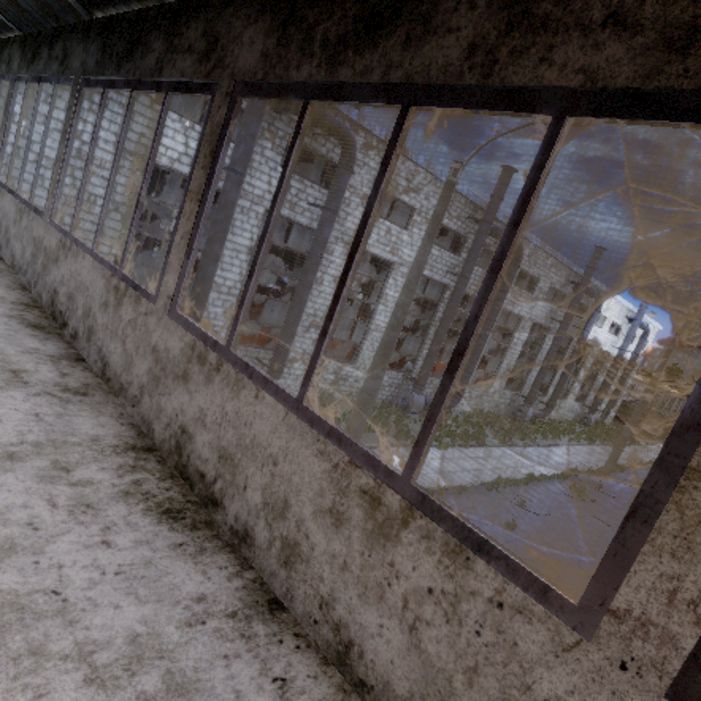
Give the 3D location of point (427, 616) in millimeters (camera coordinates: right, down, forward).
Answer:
(279, 969, 1787)

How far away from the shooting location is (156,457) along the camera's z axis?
3.20 metres

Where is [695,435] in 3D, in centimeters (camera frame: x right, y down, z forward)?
(91, 23, 133)

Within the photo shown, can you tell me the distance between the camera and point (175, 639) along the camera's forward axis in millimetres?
1897

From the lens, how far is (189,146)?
15793 millimetres

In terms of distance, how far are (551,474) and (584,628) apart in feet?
81.8

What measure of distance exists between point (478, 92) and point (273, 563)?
2.21 meters

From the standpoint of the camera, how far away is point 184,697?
168cm

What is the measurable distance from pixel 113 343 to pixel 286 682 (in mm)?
2988

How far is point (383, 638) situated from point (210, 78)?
3436 millimetres

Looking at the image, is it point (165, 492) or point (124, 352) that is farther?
point (124, 352)

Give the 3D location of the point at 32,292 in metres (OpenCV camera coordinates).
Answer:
(-3.55, -0.63, 5.72)

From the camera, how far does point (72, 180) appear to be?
14.1 m

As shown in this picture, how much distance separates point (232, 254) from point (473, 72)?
16787mm

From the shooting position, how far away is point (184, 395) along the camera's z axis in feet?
10.4

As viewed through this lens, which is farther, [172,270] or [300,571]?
[172,270]

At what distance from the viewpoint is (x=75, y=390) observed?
371 cm

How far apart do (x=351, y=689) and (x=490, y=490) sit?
1874cm

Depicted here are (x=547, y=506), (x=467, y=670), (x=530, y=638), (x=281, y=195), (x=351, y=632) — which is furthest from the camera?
(x=547, y=506)

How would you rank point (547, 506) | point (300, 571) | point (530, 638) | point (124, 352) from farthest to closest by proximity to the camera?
point (547, 506) > point (124, 352) > point (300, 571) > point (530, 638)

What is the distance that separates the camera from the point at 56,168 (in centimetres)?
561

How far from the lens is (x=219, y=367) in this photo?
293cm
